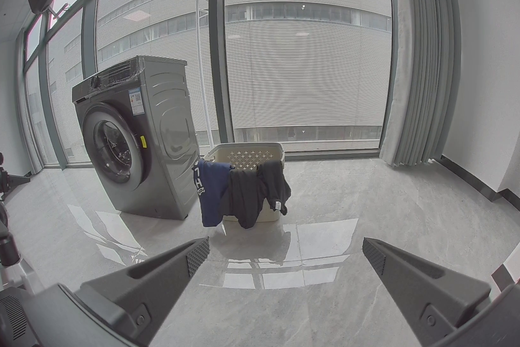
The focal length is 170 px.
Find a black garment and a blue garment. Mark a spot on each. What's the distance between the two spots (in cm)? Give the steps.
Black garment: at (244, 196), depth ≈ 67.8 cm
Blue garment: at (210, 176), depth ≈ 65.8 cm
Offset in the image plane ≈ 16.5 cm
Depth offset = 67.8 − 65.8 = 2.0 cm
Straight-line distance = √(offset in the image plane² + depth offset²) = √(16.5² + 2.0²) = 16.6 cm
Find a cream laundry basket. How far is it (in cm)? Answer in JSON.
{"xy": [244, 156], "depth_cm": 92.1}
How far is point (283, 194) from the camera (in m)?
0.67
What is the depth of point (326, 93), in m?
1.32
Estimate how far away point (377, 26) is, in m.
1.07
